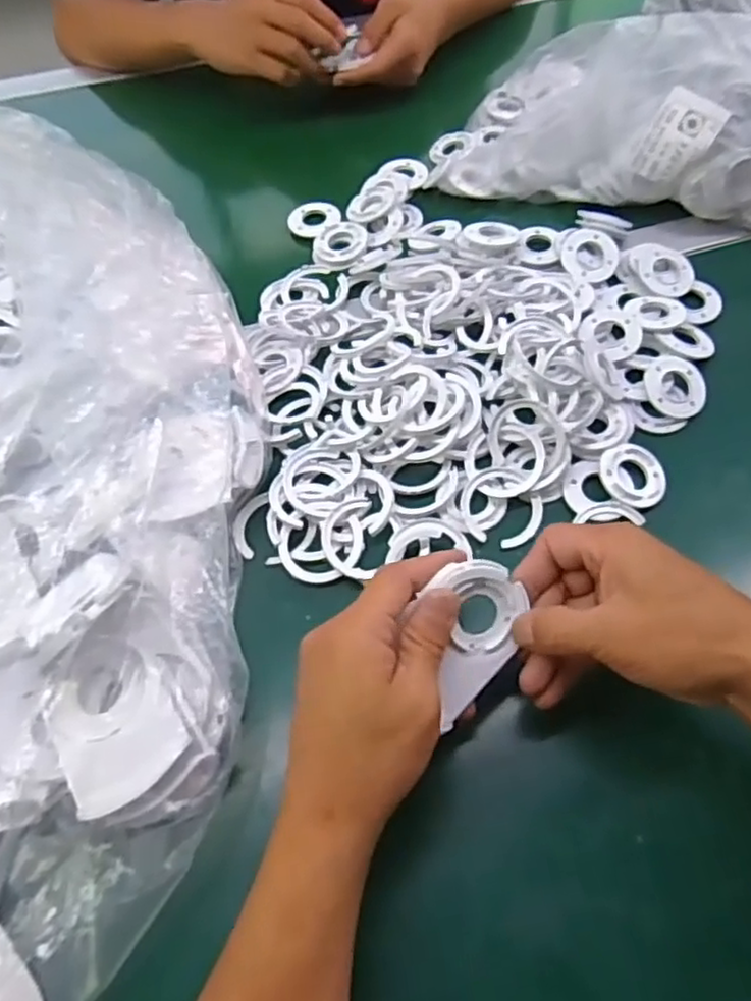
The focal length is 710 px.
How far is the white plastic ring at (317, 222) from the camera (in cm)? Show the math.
Edges: (287, 221), (341, 220)
True span ≈ 4.7 cm
Span in pixels = √((341 − 287)² + (221 − 220)²) = 54 px
Depth = focal length × true span / span in pixels = 710 × 4.7 / 54 = 61.8 cm
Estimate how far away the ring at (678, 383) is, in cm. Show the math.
Edges: (675, 356), (675, 419)
True span ≈ 4.3 cm
Span in pixels = 419 − 356 = 63 px
Depth = focal length × true span / span in pixels = 710 × 4.3 / 63 = 48.5 cm
